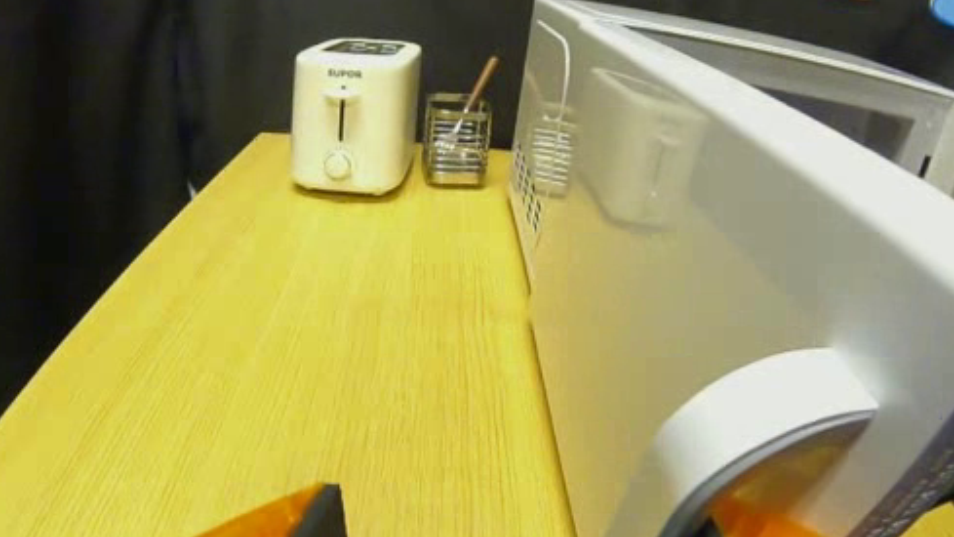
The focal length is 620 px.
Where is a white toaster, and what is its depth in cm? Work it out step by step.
Location: (354, 102)
Edge pixels: (293, 111), (414, 119)
Size in pixels = sqrt((414 - 293)^2 + (119 - 111)^2) = 121 px
Real size: about 12.4 cm
Depth = focal length * real size / size in pixels = 620 * 12.4 / 121 = 63.5 cm
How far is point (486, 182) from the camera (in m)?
0.73
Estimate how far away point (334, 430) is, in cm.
33.0
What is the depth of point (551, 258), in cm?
40.6
